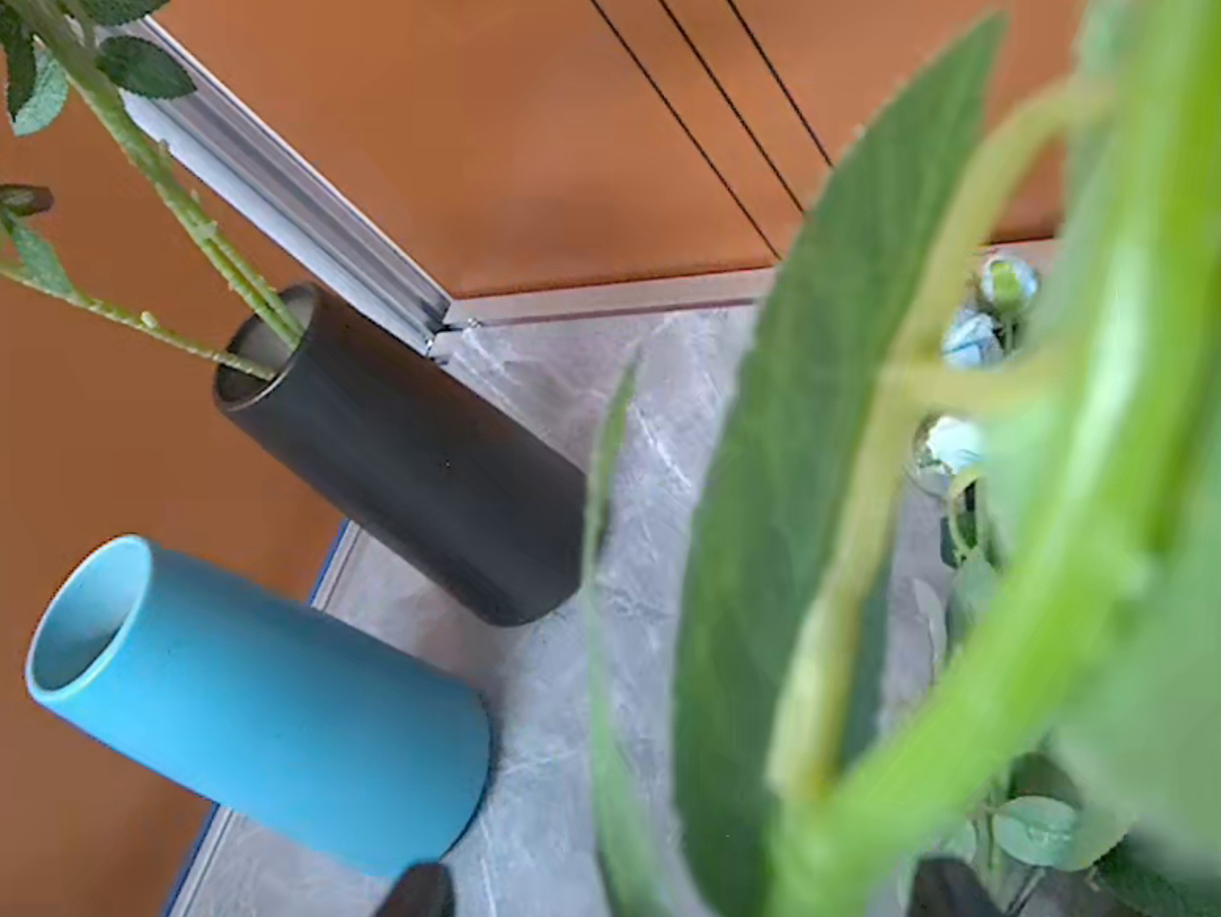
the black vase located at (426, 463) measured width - 0.082m
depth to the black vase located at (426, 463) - 0.520m
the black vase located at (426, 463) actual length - 0.216m
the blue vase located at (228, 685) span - 0.221m
